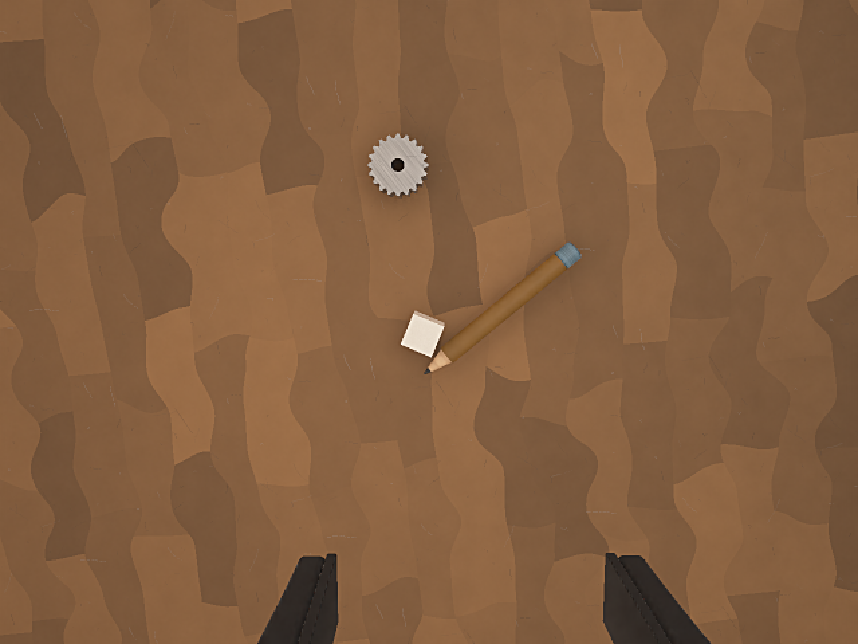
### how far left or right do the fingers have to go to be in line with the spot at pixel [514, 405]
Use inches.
Right by 2.0 inches

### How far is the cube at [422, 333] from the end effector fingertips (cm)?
Approximately 24.8 centimetres

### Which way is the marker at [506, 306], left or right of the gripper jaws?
Right

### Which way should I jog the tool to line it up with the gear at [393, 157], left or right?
Left

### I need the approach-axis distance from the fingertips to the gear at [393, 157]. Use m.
Approximately 0.249 metres

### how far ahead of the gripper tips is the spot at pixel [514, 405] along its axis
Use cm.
Approximately 26.6 centimetres

